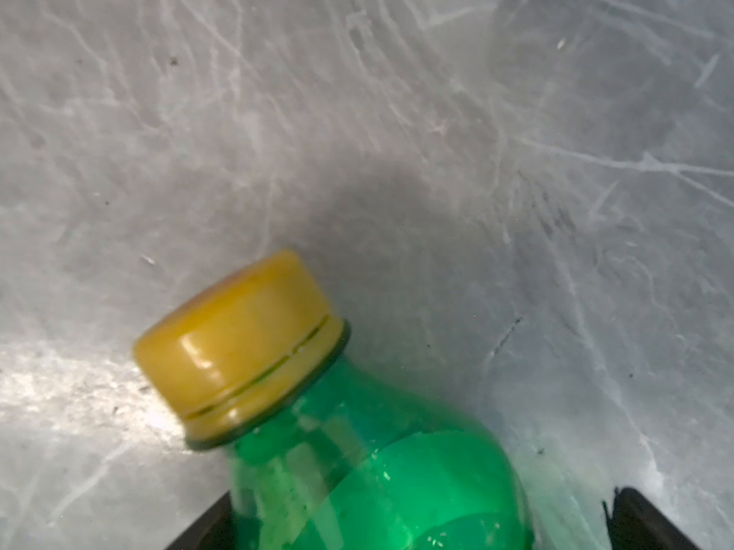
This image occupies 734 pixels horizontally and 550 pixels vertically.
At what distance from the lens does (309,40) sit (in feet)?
0.318

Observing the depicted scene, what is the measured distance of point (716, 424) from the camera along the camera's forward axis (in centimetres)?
12.9

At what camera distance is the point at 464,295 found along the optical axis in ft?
0.365

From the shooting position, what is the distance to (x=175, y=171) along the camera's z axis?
0.100m

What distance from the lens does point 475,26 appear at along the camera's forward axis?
9.9 centimetres

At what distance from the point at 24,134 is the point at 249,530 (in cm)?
8.8

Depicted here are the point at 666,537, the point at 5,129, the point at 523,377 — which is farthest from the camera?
the point at 523,377

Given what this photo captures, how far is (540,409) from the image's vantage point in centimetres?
12.0

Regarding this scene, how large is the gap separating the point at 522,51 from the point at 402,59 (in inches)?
1.26

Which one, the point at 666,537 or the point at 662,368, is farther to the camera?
the point at 662,368

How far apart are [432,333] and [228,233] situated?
57mm

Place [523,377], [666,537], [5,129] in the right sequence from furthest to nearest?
[523,377] → [5,129] → [666,537]

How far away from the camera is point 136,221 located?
0.101 meters

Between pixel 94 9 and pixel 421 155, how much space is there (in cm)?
7.3

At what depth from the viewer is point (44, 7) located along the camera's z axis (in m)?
0.093

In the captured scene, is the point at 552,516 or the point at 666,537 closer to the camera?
the point at 666,537

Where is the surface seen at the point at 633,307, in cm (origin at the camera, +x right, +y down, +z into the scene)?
(8.5, 1.0, 11.7)

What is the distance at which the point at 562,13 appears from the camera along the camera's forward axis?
0.327 feet

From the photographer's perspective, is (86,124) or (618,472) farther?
(618,472)

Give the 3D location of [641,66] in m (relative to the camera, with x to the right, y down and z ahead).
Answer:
(0.078, -0.055, 0.104)

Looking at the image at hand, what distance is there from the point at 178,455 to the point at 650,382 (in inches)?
5.66

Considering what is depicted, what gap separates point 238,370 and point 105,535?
0.077m

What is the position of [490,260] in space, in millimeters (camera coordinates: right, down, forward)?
(35, -4, 110)
